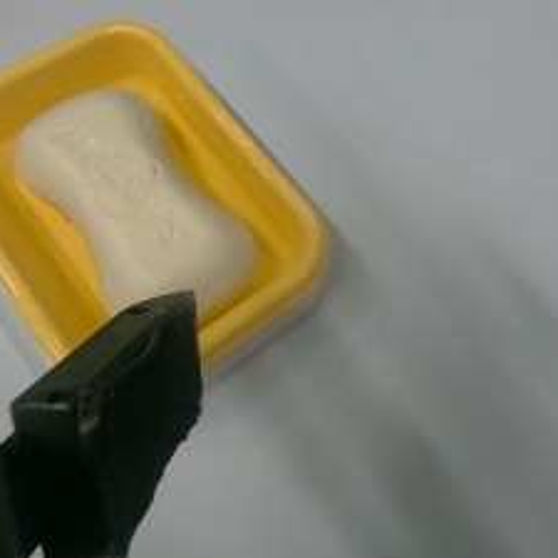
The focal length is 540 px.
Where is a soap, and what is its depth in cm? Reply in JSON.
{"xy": [132, 207], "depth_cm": 16.8}
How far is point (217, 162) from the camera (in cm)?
20.4
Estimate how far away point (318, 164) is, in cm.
22.8
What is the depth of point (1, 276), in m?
0.166
